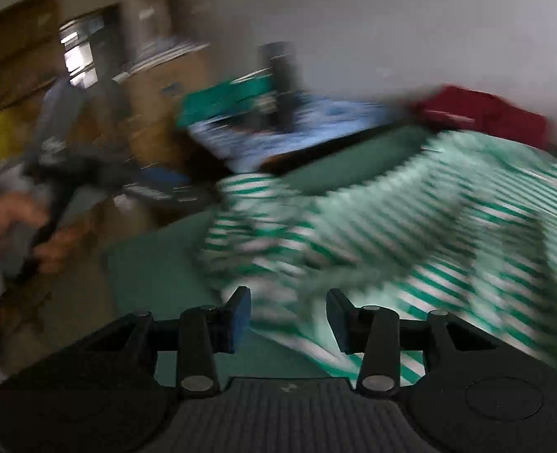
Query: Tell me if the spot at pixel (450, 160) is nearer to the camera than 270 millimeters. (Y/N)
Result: N
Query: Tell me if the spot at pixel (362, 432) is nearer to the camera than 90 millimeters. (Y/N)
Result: Y
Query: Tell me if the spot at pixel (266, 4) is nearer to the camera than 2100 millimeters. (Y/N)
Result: Y
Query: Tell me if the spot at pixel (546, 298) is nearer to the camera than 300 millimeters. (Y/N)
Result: Y
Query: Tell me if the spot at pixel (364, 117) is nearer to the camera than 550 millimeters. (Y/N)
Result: N
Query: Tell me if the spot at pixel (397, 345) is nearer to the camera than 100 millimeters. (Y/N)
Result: Y
